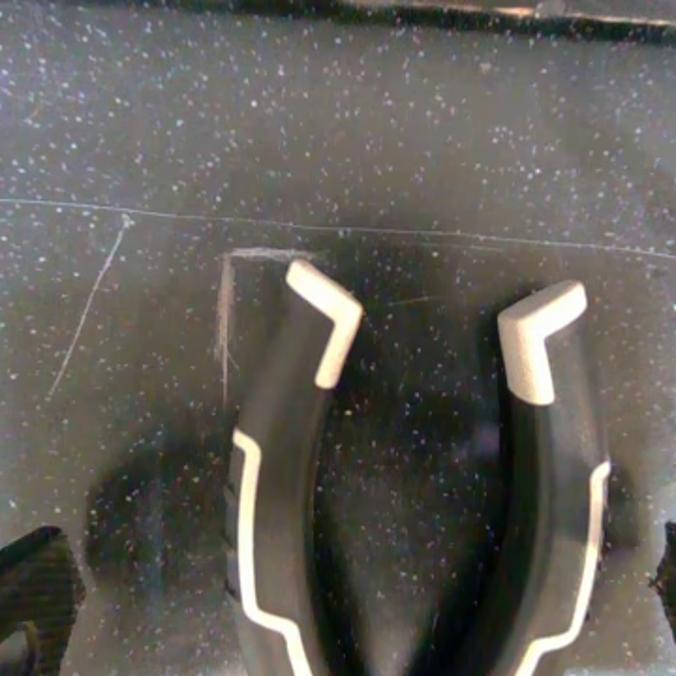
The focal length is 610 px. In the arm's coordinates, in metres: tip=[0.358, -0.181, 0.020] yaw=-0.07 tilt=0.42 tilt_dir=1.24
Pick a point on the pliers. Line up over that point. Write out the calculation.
Pliers: pixel (284, 468)
Spot straight below the gripper: (353, 548)
Gap right in the image ≈ -0.010 m
Gap up in the image ≈ 0.017 m
Image right, in the arm's axes = (cos(yaw), sin(yaw)) = (cos(-0.07), sin(-0.07)) = (0.998, -0.070)
Image up, in the arm's axes = (-sin(yaw), cos(yaw)) = (0.070, 0.998)
Move = gap right * image right + gap up * image up = -0.010 * (0.998, -0.070) + 0.017 * (0.070, 0.998) = (-0.009, 0.018) m
New position = tip + move = (0.358, -0.181) + (-0.009, 0.018) = (0.349, -0.163) m
Length of the move = sqrt((-0.009)^2 + 0.018^2) = 0.02012 m
Lined up before moving (within 0.02 m)? 0.02012 >= 0.02, so no
